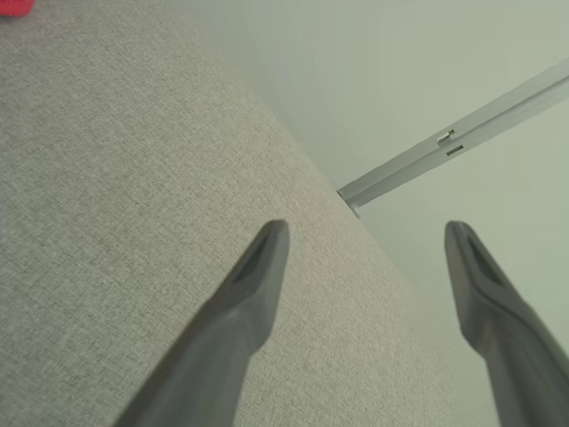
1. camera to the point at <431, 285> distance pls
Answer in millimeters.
929 mm
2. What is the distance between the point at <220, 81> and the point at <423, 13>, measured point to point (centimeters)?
42.6 cm
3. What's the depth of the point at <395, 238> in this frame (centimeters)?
88.0 cm
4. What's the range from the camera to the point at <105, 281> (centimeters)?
20.1 cm
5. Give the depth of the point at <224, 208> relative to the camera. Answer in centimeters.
28.6 cm
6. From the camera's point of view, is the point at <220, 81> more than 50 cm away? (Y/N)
N
